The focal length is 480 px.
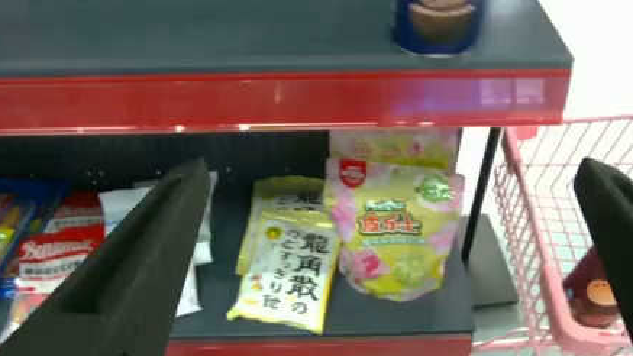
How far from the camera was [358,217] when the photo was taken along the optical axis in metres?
0.604

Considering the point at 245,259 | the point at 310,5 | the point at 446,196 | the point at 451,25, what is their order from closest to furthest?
the point at 451,25, the point at 310,5, the point at 446,196, the point at 245,259

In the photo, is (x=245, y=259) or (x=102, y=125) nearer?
(x=102, y=125)

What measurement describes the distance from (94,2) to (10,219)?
0.508 m

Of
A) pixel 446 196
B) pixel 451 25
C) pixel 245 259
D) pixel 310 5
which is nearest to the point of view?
pixel 451 25

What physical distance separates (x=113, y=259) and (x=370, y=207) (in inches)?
20.32

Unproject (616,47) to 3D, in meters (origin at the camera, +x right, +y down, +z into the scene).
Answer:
(1.409, -0.618, 2.139)

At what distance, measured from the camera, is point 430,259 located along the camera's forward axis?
61.7cm

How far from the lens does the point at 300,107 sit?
340mm

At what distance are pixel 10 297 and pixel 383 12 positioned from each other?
0.667 meters

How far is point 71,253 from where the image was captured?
2.323 feet

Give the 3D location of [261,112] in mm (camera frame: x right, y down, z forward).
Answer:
(-38, -46, 342)

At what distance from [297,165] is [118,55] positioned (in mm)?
477

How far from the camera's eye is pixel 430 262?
0.622 m

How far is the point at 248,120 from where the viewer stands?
0.344 m

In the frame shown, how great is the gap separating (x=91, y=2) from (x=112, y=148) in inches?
16.25

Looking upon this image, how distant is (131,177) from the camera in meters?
0.844

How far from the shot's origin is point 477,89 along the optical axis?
33.0 cm

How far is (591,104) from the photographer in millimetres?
1858

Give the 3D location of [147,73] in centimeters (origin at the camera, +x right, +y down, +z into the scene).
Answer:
(-11.7, -7.3, 34.3)

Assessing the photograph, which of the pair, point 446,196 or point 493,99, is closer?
point 493,99

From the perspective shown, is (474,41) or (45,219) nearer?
(474,41)

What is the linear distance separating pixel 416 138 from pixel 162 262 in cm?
56.6
